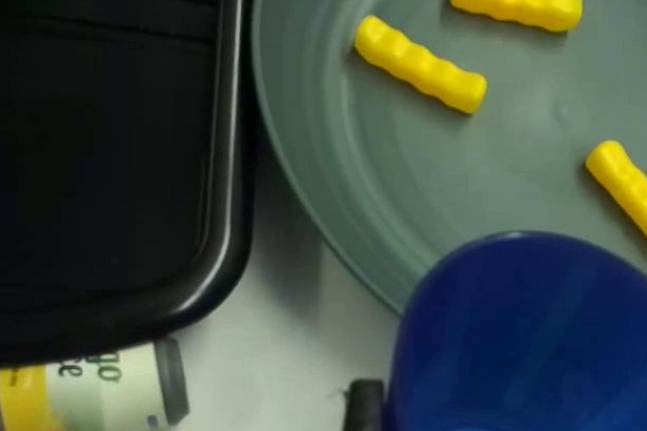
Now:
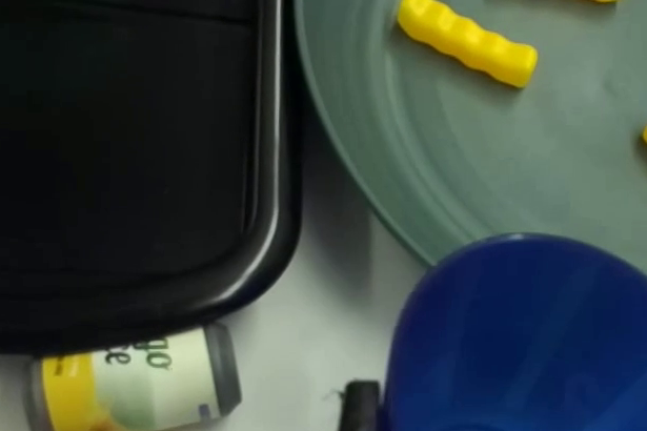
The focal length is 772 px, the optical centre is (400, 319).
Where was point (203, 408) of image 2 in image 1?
[151, 418]
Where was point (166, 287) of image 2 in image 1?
[119, 303]
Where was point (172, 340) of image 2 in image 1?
[123, 354]
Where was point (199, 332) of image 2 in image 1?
[149, 347]
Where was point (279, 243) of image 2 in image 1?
[231, 258]
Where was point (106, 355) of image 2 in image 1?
[59, 368]
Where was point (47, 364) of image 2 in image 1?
[3, 375]
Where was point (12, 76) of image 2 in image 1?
out of view
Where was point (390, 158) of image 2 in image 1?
[342, 180]
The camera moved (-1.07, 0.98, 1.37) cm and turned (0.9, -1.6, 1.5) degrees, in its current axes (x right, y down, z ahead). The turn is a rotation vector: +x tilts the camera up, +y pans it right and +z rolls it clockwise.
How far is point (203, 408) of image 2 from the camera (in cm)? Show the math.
In image 1: (151, 418)
Lens distortion: small
With the camera's turn undone = (151, 418) rotated by (-0.9, 1.6, -1.5) degrees = (177, 436)
Disparity in y = 436 - 408 = 28 px
Pixels from centre = 436 - 319 = 117 px
Depth = (focal length * move down - pixels from centre * move ahead) / disparity = (772 * 0.98 - 117 * 1.37) / 28 = (756.56 - 160.29) / 28 = 596.27 / 28 = 21.3 cm
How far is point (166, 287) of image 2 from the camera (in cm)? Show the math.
In image 1: (119, 303)
Lens distortion: small
With the camera's turn undone = (119, 303) rotated by (-0.9, 1.6, -1.5) degrees = (143, 322)
Disparity in y = 322 - 287 = 35 px
Pixels from centre = 322 - 319 = 3 px
Depth = (focal length * move down - pixels from centre * move ahead) / disparity = (772 * 0.98 - 3 * 1.37) / 35 = (756.56 - 4.11) / 35 = 752.45 / 35 = 21.5 cm
